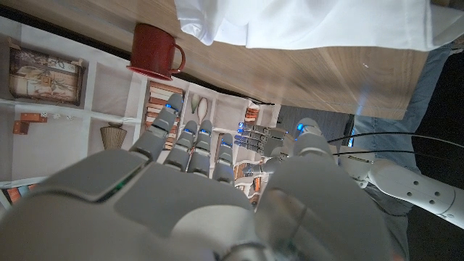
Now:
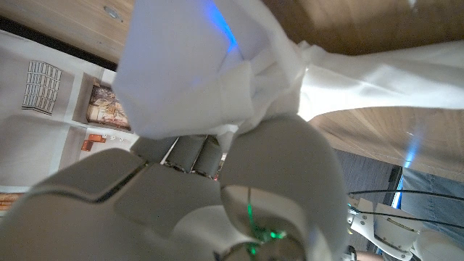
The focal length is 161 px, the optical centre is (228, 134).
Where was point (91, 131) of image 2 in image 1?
[23, 109]
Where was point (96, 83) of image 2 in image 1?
[13, 44]
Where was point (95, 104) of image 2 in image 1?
[19, 73]
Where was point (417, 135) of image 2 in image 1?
[371, 66]
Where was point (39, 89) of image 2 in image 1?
out of view
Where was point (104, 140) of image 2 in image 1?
[45, 119]
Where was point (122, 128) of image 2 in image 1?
[67, 104]
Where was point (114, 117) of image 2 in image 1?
[53, 90]
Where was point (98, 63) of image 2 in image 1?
[9, 17]
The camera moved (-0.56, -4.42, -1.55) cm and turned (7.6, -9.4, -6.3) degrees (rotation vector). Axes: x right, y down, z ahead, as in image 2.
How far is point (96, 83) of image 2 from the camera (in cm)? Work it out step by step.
In image 1: (13, 44)
Lens distortion: small, but non-square pixels can throw off triangulation
Depth by eye ≈ 50.8 cm
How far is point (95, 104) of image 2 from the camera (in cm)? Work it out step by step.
In image 1: (19, 73)
Lens distortion: small, but non-square pixels can throw off triangulation
Depth by eye ≈ 51.7 cm
